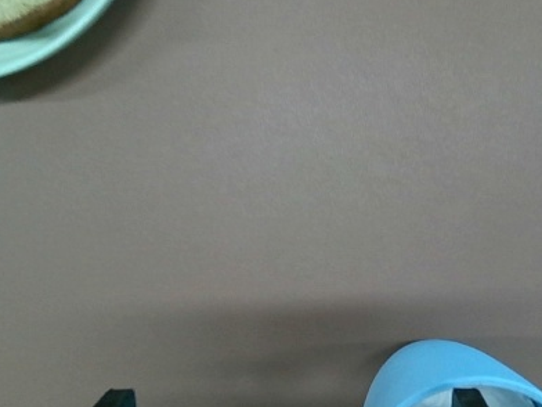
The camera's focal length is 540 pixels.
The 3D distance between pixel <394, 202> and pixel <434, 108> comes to five centimetres.
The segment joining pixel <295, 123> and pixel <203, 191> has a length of six centimetres.
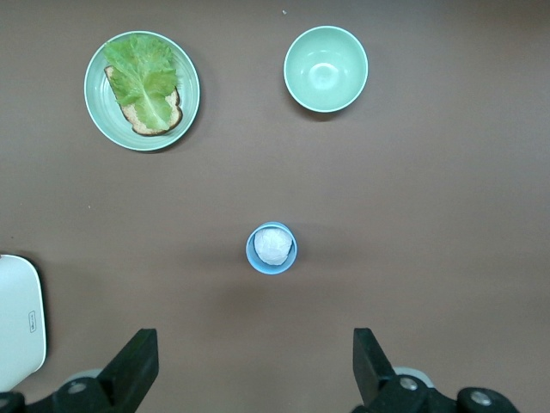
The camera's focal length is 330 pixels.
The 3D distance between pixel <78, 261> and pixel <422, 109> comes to sixty-nine centimetres.
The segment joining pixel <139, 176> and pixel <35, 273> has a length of twenty-seven centimetres.
